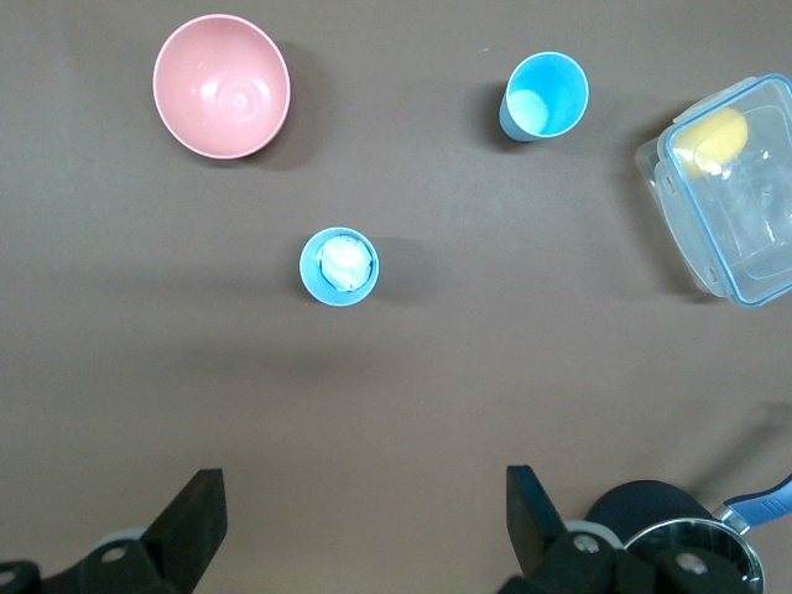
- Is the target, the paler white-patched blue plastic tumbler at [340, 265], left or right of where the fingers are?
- Left, that's it.
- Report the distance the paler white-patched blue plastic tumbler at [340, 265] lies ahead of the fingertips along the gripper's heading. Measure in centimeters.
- 35.8 centimeters from the fingertips.
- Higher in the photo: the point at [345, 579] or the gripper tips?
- The gripper tips are higher in the photo.
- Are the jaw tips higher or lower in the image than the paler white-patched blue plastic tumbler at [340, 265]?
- The jaw tips are lower in the image.
